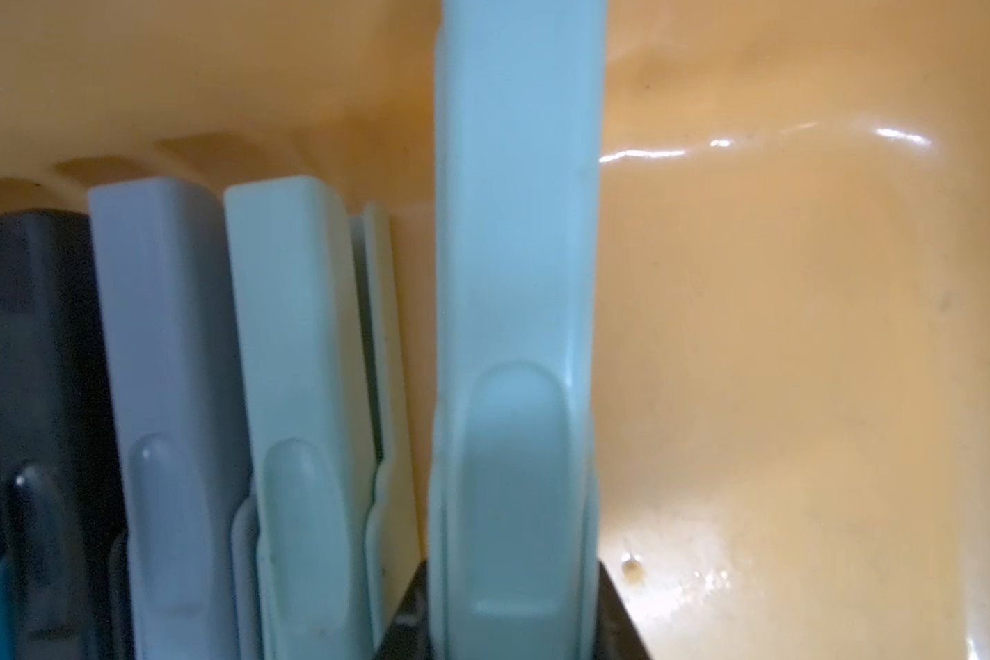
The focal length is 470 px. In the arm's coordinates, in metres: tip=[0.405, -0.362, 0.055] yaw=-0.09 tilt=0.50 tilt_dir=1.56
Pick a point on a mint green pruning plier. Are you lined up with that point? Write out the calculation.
Mint green pruning plier: pixel (520, 270)
Going straight down, the gripper lands at: (519, 581)
Gap right in the picture ~ 0.002 m
Gap up in the picture ~ 0.055 m
Picture right, in the arm's axes = (cos(yaw), sin(yaw)) = (cos(-0.09), sin(-0.09)) = (0.996, -0.090)
Picture up, in the arm's axes = (-sin(yaw), cos(yaw)) = (0.090, 0.996)
Move = gap right * picture right + gap up * picture up = 0.002 * (0.996, -0.090) + 0.055 * (0.090, 0.996) = (0.007, 0.055) m
Target = tip + move = (0.405, -0.362) + (0.007, 0.055) = (0.412, -0.307) m
Distance to move = sqrt(0.007**2 + 0.055**2) = 0.055 m
Lined up (within 0.02 m)? 0.055 >= 0.02, so no
